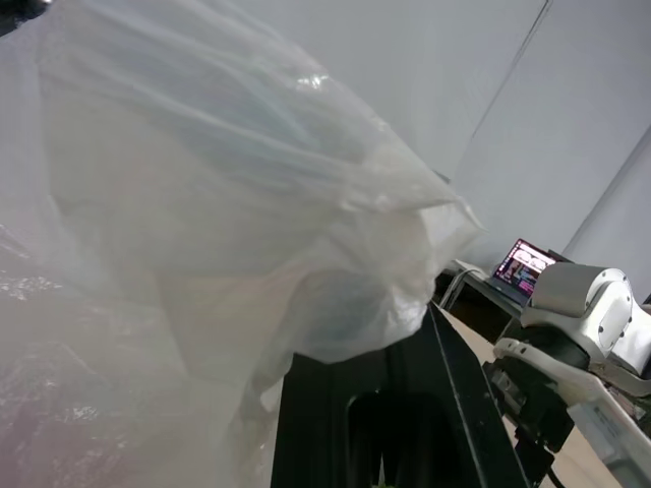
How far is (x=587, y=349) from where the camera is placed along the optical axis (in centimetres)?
21.9

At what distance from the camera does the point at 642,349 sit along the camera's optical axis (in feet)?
0.86

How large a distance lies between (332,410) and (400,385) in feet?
0.03

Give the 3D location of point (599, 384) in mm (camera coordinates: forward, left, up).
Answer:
(239, -166, -85)

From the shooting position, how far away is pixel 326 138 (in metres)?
0.08

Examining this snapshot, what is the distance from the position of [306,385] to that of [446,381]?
2.1 centimetres

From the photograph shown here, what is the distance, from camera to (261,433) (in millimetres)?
79

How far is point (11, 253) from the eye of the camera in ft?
0.51

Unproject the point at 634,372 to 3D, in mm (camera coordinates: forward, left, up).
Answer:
(265, -207, -86)

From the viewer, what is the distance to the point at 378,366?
0.06 metres

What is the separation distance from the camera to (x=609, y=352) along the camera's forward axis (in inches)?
8.90

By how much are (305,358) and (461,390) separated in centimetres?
2.4

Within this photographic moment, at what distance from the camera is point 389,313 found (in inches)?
2.55

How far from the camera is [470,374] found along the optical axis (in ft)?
0.20

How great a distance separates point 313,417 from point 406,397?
0.045 ft

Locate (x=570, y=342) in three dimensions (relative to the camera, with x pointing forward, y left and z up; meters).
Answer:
(0.220, -0.136, -0.054)
